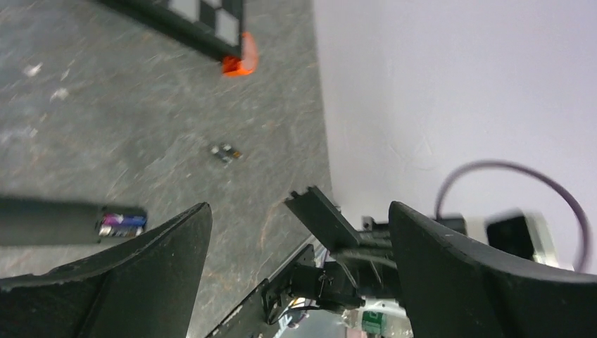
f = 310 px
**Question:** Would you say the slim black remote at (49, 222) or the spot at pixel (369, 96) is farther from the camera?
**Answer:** My answer is the spot at pixel (369, 96).

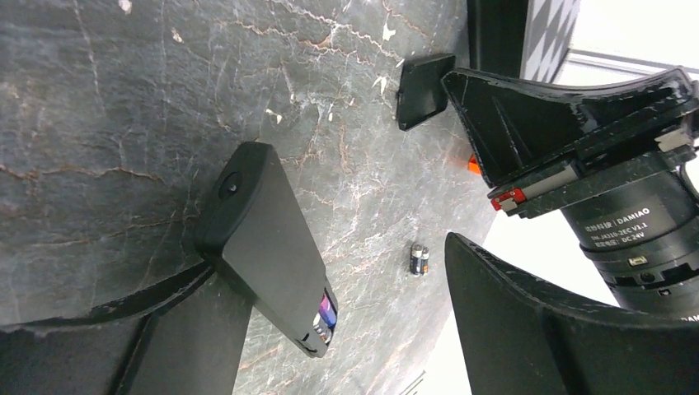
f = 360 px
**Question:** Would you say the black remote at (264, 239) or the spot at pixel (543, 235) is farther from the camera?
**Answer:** My answer is the spot at pixel (543, 235).

